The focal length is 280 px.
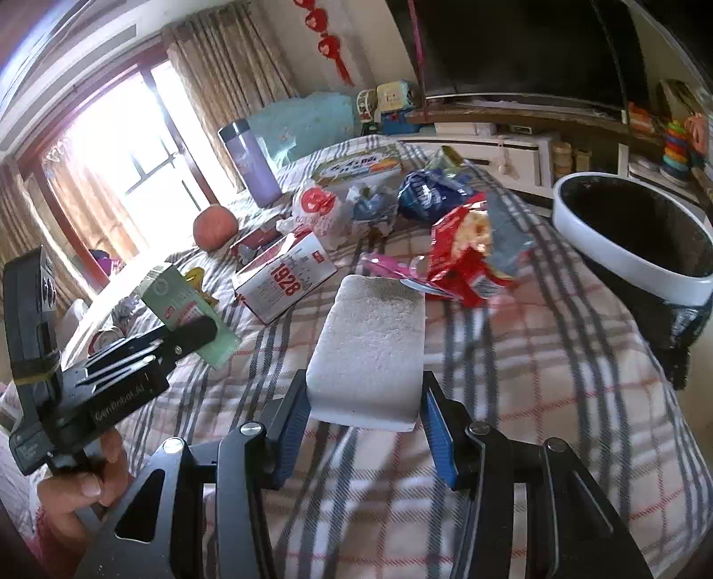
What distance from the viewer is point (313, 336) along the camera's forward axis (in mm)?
220

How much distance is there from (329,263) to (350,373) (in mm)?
160

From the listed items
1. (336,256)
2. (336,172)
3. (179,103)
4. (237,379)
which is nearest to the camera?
(237,379)

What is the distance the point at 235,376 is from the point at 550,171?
4.138 ft

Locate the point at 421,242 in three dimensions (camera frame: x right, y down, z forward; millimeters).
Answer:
(57, -60, 254)

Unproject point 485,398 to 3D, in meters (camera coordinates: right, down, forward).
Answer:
(0.071, 0.053, 0.140)

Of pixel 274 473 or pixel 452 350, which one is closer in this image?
pixel 274 473

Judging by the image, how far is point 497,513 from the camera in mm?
42

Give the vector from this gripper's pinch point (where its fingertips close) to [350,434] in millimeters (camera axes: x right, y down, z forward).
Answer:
(-8, 41, 22)

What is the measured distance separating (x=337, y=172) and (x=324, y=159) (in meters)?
0.225

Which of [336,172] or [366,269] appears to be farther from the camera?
[336,172]

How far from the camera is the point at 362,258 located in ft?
0.879

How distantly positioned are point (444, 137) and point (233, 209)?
106.5 centimetres

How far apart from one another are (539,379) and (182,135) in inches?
108.38

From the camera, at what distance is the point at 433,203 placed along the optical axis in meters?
0.226

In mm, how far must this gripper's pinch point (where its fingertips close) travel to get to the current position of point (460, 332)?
81

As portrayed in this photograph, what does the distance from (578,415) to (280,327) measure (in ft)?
0.776

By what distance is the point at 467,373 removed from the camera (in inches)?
6.10

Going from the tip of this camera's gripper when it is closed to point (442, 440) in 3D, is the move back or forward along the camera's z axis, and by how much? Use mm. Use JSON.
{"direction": "back", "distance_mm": 54}

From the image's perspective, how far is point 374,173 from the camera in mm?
381

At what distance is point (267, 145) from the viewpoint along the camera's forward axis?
1563 mm

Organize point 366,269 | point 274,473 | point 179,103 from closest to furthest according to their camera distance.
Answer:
point 274,473
point 366,269
point 179,103

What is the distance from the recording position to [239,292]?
221 mm

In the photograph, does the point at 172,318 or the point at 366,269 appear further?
the point at 366,269

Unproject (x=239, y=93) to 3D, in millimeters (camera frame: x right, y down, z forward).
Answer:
(-1086, -1877, 1702)

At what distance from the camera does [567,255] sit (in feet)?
0.544

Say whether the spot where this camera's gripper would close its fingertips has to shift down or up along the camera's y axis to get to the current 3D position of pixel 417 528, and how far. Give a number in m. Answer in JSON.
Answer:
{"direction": "down", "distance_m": 0.076}
